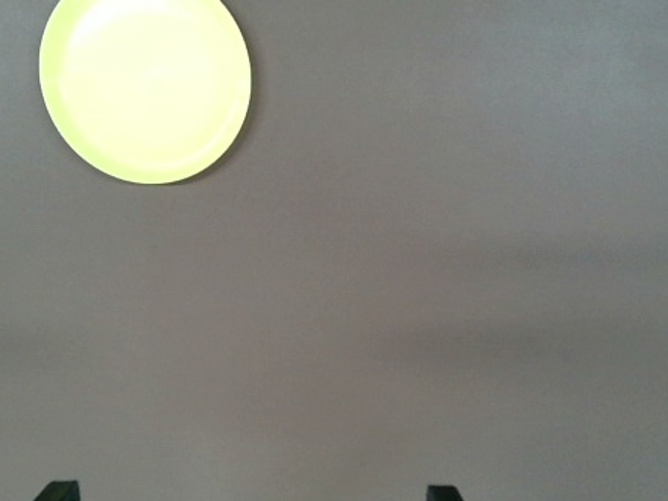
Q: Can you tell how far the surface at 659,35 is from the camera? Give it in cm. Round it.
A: 57 cm
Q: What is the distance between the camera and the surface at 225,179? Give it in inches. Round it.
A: 22 in
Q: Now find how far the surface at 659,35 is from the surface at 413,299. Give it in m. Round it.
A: 0.33 m
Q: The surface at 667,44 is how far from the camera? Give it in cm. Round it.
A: 57 cm
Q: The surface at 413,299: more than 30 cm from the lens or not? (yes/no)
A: yes
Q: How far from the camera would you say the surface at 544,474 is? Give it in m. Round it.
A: 0.67 m
